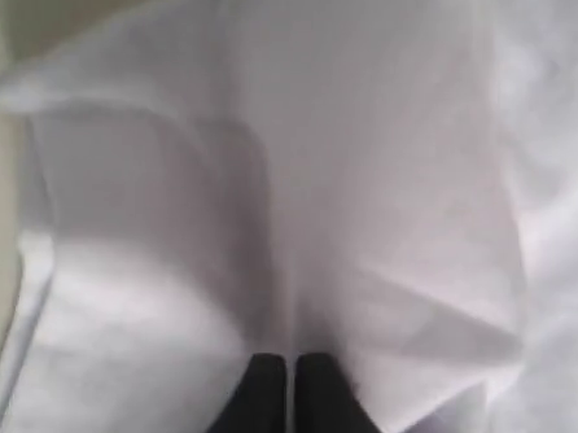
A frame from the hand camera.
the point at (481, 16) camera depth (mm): 123
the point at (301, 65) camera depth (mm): 121
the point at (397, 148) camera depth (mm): 124
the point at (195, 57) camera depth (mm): 119
